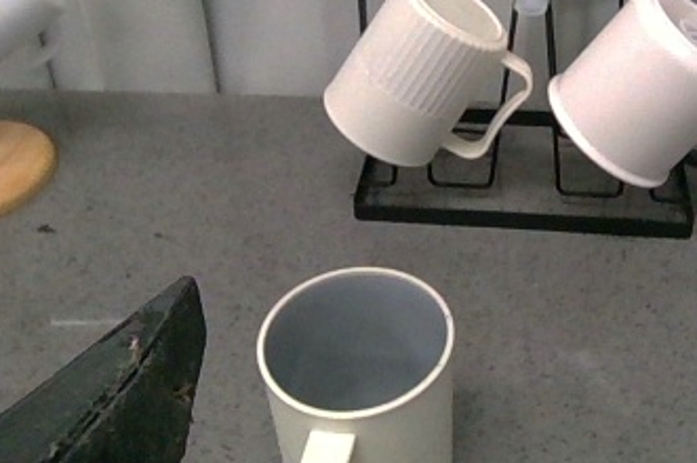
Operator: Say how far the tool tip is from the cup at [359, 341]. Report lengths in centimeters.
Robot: 32.0 cm
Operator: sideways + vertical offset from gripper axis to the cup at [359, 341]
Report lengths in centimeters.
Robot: 6.0 cm left; 22.8 cm down
